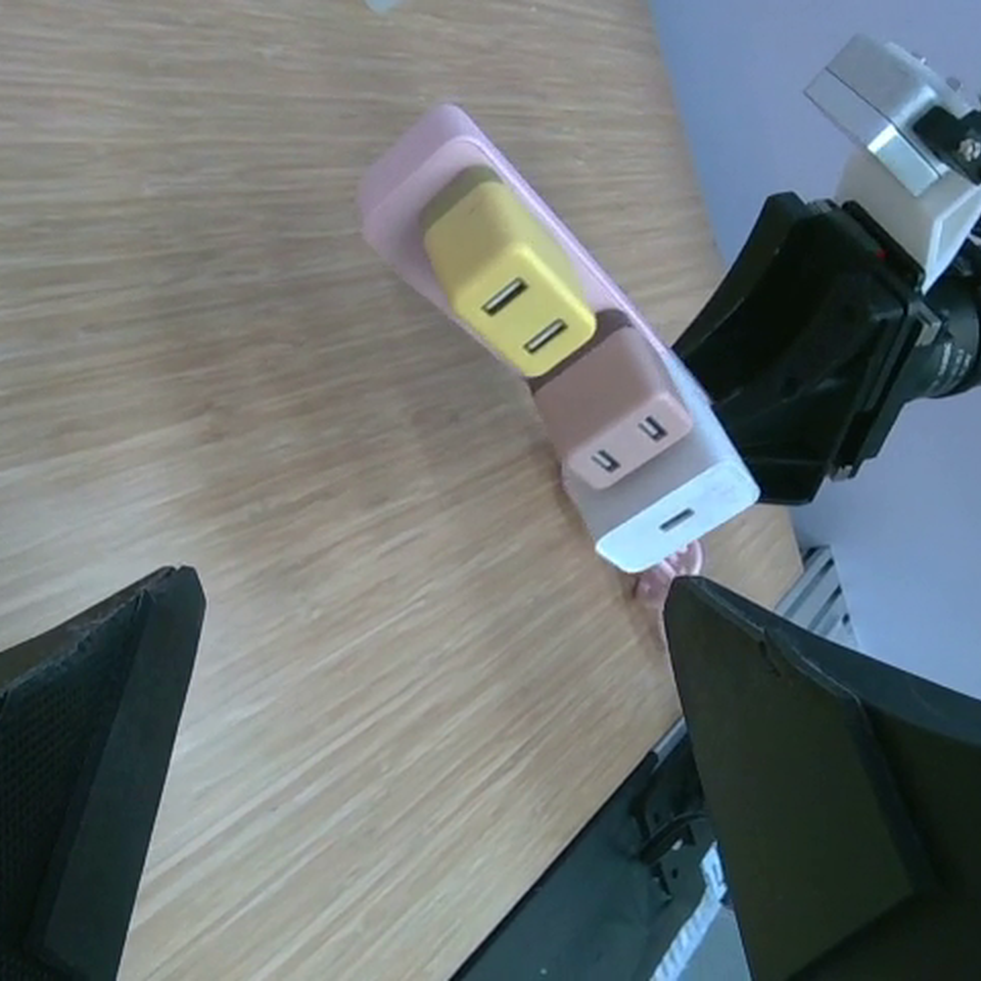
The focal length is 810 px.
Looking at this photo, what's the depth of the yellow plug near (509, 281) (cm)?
Estimated at 19.8 centimetres.
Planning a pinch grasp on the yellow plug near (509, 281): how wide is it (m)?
Looks like 0.032 metres.
